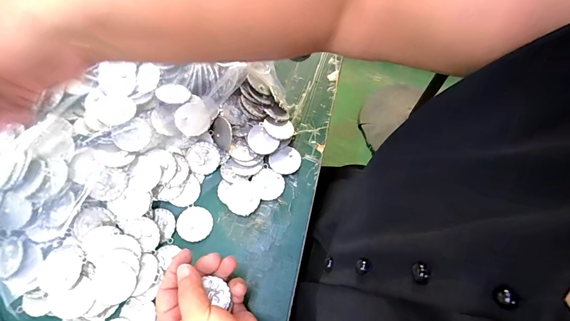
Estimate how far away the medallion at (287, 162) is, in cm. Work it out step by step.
Opposite edges: (268, 160), (301, 161)
Real size ≈ 4.0 cm
Size in the image = √((301 - 268)² + (161 - 160)²) = 33 px
Focal length ≈ 320 px
Distance from the camera = focal length · real size / size in the image = 320 · 4.0 / 33 = 38.8 cm
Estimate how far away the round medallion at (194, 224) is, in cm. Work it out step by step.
Opposite edges: (176, 224), (213, 224)
Real size ≈ 4.1 cm
Size in the image = 213 - 176 = 37 px
Distance from the camera = focal length · real size / size in the image = 320 · 4.1 / 37 = 35.5 cm
